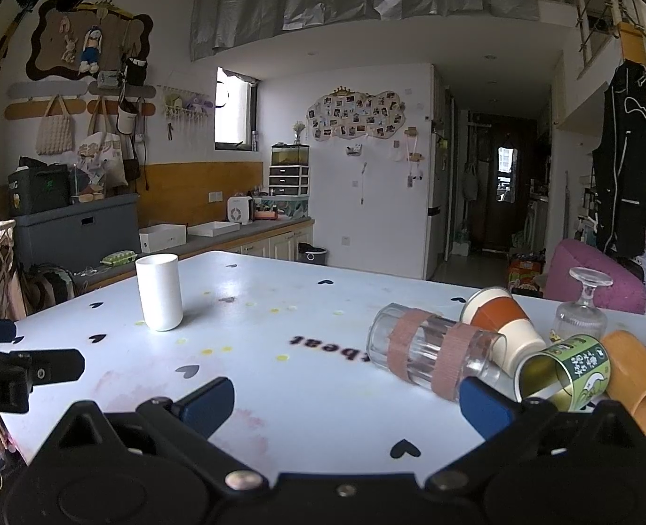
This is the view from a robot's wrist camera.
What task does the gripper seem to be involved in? Handling or sorting cups on a table
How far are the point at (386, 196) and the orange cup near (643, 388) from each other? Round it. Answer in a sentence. It's about 283 centimetres.
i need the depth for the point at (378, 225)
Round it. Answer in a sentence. The point at (378, 225) sits about 303 centimetres away.
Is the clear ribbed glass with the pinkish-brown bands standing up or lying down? Lying on its side
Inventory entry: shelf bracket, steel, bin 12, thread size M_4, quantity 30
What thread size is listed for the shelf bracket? M_4
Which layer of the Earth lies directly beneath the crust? The mantle
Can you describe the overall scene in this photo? A black gripper is in front of a white table decorated with small dark hearts and coloured spots, with several cups and glasses grouped on the right and a white cylinder on the left. Behind the table is a room with a long counter, bags hanging on the wall, a cloud-shaped board covered in small items, and a hallway leading to a dark door.
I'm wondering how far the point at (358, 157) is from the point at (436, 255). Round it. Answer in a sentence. It comes to 124 centimetres.
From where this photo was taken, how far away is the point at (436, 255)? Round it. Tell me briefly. 337 centimetres or so.
